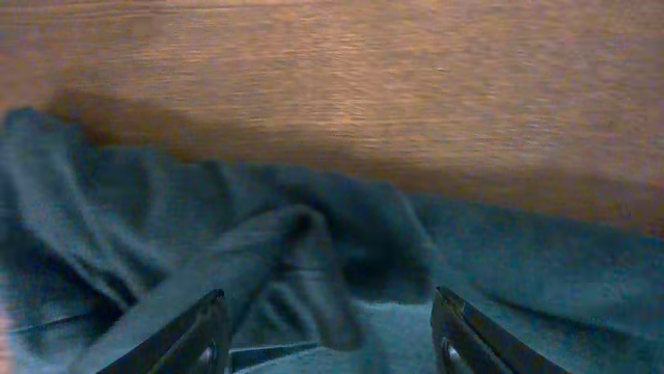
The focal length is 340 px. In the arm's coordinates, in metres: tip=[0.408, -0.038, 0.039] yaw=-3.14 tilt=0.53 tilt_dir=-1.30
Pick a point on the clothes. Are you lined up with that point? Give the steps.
Clothes: at (301, 259)
Where the gripper would land: (337, 292)
Offset right in the picture: about -0.012 m
Offset up in the picture: about 0.011 m
Picture right, in the arm's axes = (cos(yaw), sin(yaw)) = (cos(-3.14), sin(-3.14)) = (-1.000, -0.002)
Picture up, in the arm's axes = (-sin(yaw), cos(yaw)) = (0.002, -1.000)
Move = offset right * picture right + offset up * picture up = -0.012 * (-1.000, -0.002) + 0.011 * (0.002, -1.000) = (0.012, -0.011) m
New position = tip + move = (0.408, -0.038) + (0.012, -0.011) = (0.420, -0.049) m
Length of the move = sqrt(0.012^2 + (-0.011)^2) = 0.016 m
Lined up (within 0.02 m)? 0.016 < 0.02, so yes
